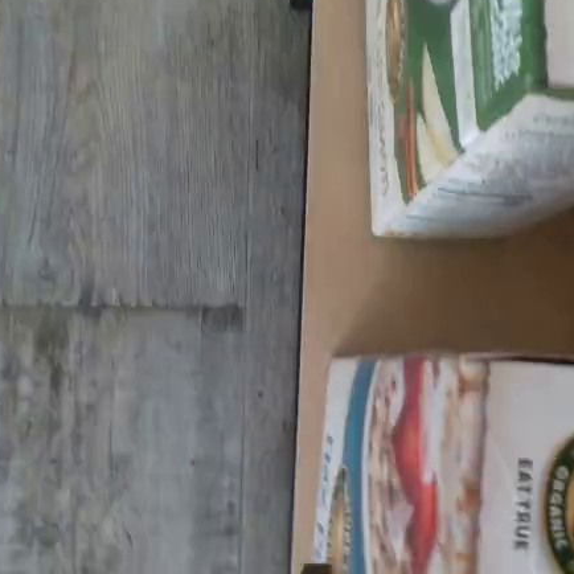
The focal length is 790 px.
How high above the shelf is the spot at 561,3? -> 20cm.
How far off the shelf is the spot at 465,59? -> 17cm.
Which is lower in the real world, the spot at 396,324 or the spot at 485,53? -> The spot at 396,324.
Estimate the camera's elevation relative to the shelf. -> 35cm.
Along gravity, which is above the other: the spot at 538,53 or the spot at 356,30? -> The spot at 538,53.
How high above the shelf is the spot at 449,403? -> 19cm.
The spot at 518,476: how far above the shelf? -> 20cm.
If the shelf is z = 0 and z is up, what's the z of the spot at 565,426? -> 20cm.
